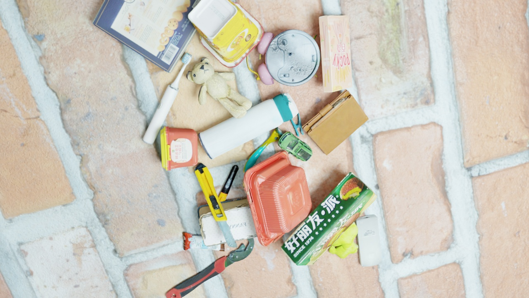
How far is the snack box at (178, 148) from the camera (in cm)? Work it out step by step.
Opposite edges: (168, 127), (168, 170)
Real size parallel to the image plane ≈ 9.7 cm
Apparent size = 170 - 127 = 43 px
Focal length ≈ 380 px
Distance = focal length * real size / apparent size = 380 * 9.7 / 43 = 85.7 cm
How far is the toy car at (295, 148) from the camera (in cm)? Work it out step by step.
Opposite edges: (280, 136), (311, 156)
Real size parallel to the image plane ≈ 8.5 cm
Apparent size = sqrt((311 - 280)^2 + (156 - 136)^2) = 37 px
Distance = focal length * real size / apparent size = 380 * 8.5 / 37 = 87.3 cm
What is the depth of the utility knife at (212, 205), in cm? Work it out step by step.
Opposite edges: (198, 163), (233, 247)
Real size parallel to the image plane ≈ 20.5 cm
Apparent size = sqrt((233 - 198)^2 + (247 - 163)^2) = 91 px
Distance = focal length * real size / apparent size = 380 * 20.5 / 91 = 85.6 cm
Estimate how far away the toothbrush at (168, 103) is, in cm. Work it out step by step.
Opposite edges: (189, 53), (147, 143)
Real size parallel to the image plane ≈ 22.0 cm
Apparent size = sqrt((189 - 147)^2 + (143 - 53)^2) = 99 px
Distance = focal length * real size / apparent size = 380 * 22.0 / 99 = 84.4 cm
